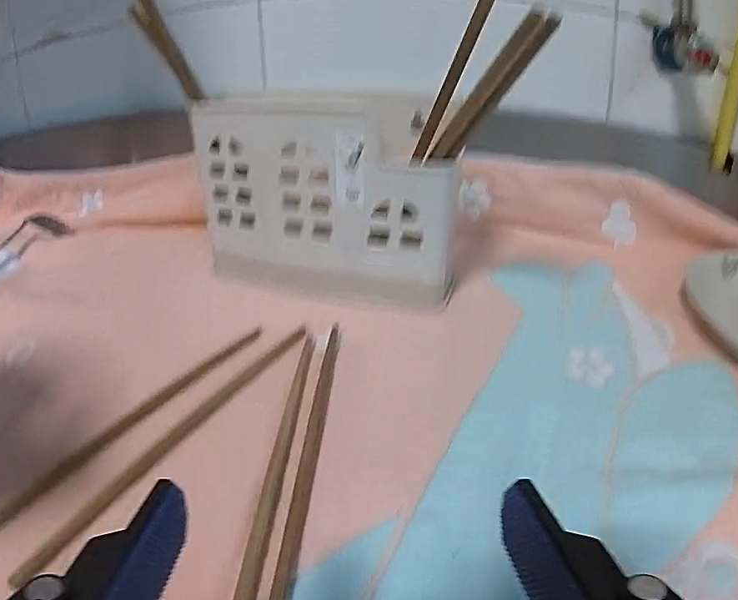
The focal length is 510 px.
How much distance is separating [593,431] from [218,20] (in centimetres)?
48.0

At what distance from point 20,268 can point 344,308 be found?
0.335 metres

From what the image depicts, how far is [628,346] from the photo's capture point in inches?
13.07

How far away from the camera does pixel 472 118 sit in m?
0.279

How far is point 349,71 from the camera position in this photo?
45.7 centimetres

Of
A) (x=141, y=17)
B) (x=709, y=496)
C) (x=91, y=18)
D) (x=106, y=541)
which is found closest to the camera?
(x=106, y=541)

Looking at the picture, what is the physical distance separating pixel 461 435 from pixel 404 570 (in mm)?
87

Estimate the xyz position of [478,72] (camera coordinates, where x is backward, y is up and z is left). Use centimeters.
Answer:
(-43.7, 21.2, -10.2)

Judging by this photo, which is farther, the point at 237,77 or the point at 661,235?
the point at 237,77

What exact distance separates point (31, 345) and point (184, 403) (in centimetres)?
16.0

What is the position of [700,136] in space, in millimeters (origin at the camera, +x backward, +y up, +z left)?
(-416, 171, -329)

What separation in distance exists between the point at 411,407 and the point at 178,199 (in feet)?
1.112

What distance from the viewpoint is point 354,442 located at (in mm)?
259

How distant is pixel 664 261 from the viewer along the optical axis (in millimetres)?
422

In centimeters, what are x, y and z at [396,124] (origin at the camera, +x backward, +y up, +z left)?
(-35.9, 12.8, -2.1)

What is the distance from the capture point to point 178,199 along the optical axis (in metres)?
0.488

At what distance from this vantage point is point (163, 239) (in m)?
0.473

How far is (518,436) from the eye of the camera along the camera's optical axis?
0.861 ft

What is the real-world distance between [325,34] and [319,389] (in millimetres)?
338

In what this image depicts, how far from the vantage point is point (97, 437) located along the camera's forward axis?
0.254 metres

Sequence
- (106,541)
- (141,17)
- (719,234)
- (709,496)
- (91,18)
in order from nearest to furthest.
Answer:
(106,541)
(709,496)
(141,17)
(719,234)
(91,18)

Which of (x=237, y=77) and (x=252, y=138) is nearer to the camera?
(x=252, y=138)
